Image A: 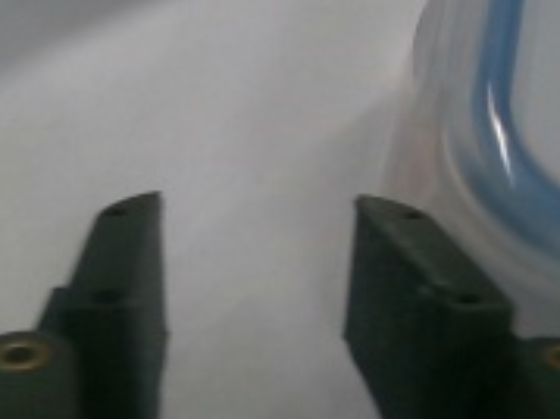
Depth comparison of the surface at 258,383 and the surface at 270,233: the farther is the surface at 270,233.
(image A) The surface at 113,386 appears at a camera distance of 7.7 cm.
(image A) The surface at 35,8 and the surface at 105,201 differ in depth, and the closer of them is the surface at 105,201.
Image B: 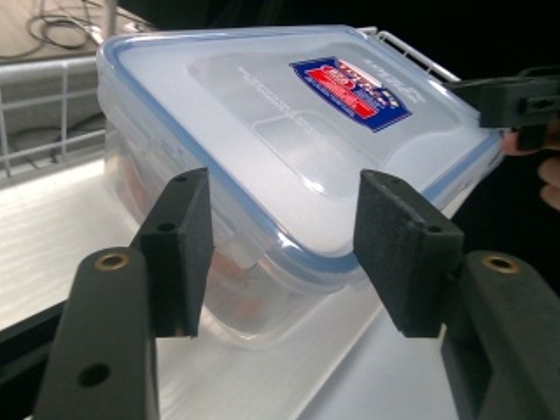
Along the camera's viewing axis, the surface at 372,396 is 38.2 cm out.
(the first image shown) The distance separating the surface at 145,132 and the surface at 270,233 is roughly 3.8 cm.
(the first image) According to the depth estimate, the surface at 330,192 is 15.9 cm from the camera.
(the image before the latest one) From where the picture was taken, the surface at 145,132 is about 15.6 cm away.
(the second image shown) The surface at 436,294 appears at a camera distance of 8.3 cm.
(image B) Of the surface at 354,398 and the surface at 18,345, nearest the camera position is the surface at 18,345.
